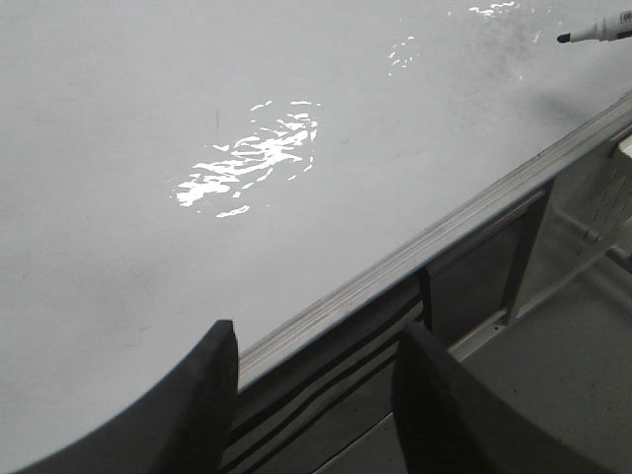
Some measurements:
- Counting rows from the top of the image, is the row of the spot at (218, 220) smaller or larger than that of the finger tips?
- smaller
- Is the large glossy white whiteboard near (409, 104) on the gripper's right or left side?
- right
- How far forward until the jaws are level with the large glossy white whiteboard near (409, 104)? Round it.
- 0.23 m
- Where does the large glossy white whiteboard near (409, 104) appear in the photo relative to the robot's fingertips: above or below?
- above
